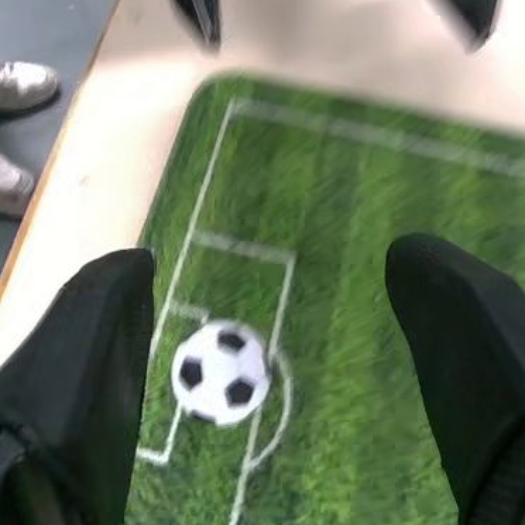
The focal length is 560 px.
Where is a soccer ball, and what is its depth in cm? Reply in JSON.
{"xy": [219, 371], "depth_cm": 13.9}
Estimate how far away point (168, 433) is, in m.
0.132
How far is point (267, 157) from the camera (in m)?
0.166
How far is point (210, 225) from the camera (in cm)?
15.6
